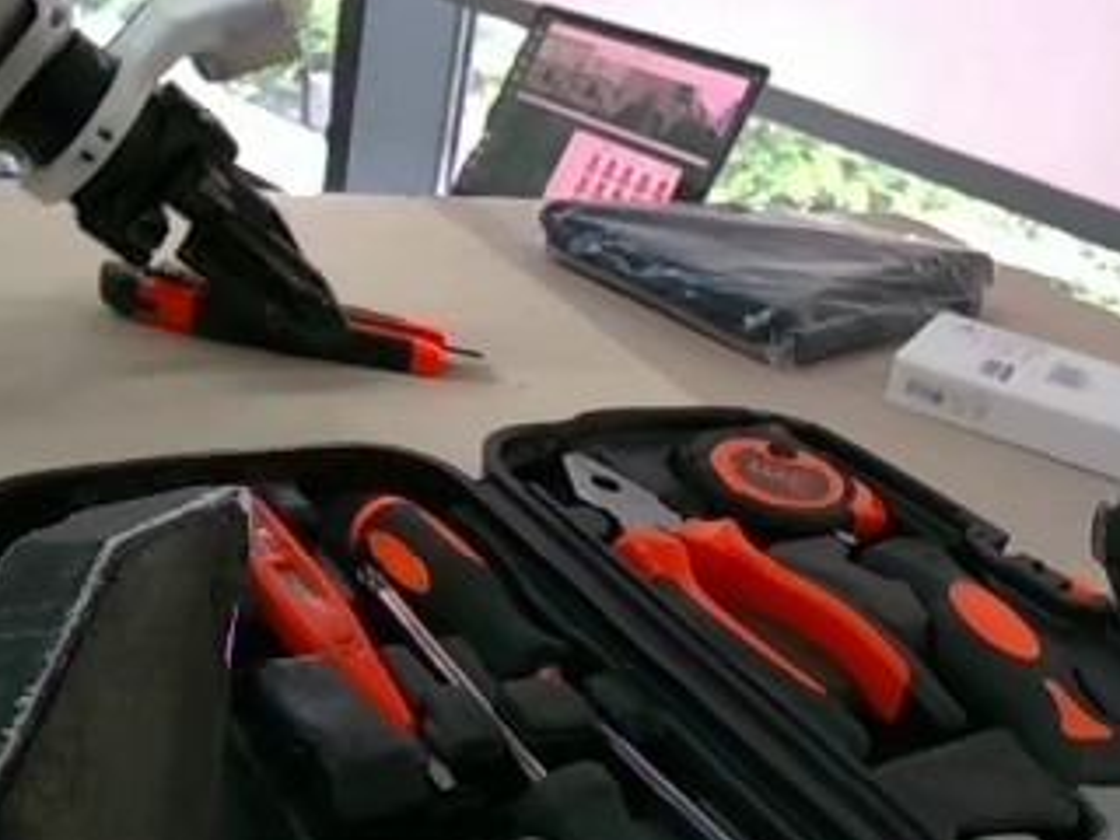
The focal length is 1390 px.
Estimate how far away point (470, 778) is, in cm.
28.9
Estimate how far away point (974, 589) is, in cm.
38.9
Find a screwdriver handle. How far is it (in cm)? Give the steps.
Pixel: (411, 544)
Edge pixels: (425, 622), (483, 561)
Apparent size = sqrt((483 - 425)^2 + (622 - 561)^2) = 84 px
True size: about 2.2 cm
Distance = focal length * true size / apparent size = 1390 * 2.2 / 84 = 36.4 cm
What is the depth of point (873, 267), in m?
0.71
